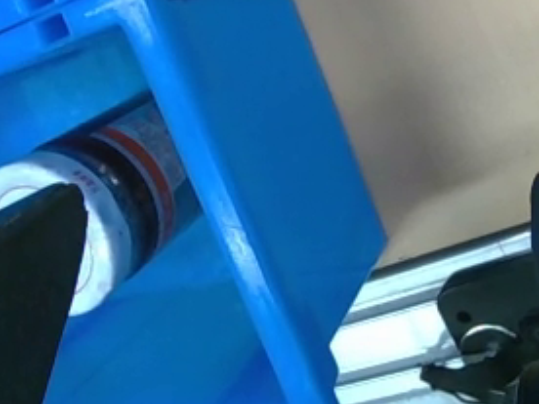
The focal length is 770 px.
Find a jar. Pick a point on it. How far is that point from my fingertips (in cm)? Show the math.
Where the fingertips would meet: at (304, 197), depth ≈ 14.9 cm
Jar: at (122, 161), depth ≈ 28.5 cm
Forward = object depth - fingertip depth = 28.5 - 14.9 = 13.6 cm
Right of the fingertips ≈ -7.2 cm
Down from the fingertips ≈ 0.4 cm
Distance = √(forward² + right² + down²) = √(13.6² + (-7.2)² + 0.4²) = 15.4 cm
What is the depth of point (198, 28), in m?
0.248
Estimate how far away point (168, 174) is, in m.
0.301
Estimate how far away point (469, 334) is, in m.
0.338
